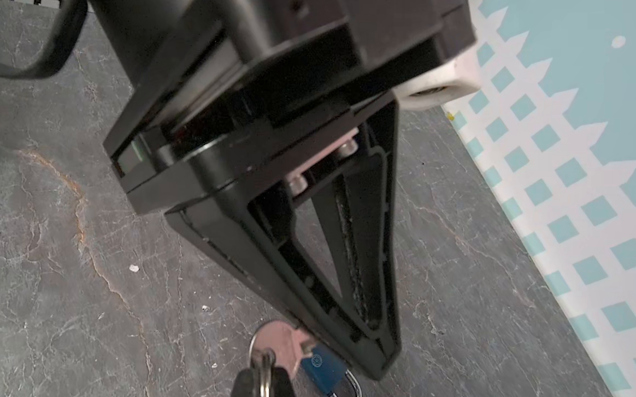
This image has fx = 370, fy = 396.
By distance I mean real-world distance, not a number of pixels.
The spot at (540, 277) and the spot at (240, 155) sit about 24.1 inches from each other.
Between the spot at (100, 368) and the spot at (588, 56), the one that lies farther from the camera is the spot at (588, 56).
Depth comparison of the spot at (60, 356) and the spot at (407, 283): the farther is the spot at (407, 283).
